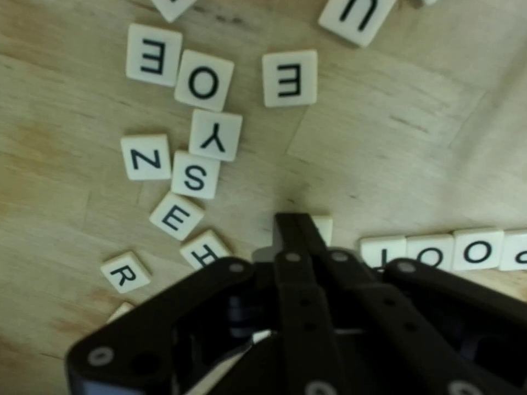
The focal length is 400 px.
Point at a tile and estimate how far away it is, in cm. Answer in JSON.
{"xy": [206, 72], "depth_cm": 14.3}
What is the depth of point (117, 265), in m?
0.19
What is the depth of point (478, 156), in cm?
15.2
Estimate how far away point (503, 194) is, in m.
0.16
